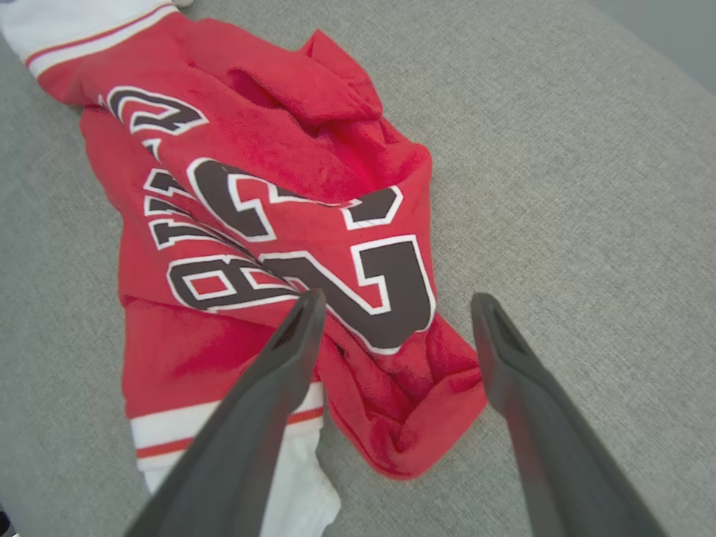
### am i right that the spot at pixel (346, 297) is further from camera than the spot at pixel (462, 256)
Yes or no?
No

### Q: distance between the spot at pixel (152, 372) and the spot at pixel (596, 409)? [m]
0.195

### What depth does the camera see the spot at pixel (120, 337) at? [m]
0.196

